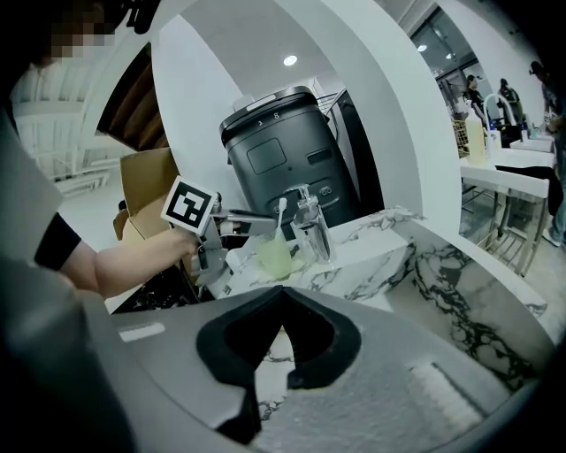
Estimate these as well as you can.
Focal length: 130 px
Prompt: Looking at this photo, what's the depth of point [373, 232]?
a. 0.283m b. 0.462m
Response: a

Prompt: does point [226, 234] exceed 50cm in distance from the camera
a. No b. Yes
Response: a

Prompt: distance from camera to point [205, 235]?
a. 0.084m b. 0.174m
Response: b

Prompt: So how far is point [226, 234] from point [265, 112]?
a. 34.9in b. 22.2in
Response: b

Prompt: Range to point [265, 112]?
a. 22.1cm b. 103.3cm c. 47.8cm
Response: c

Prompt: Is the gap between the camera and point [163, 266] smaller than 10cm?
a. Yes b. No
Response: b

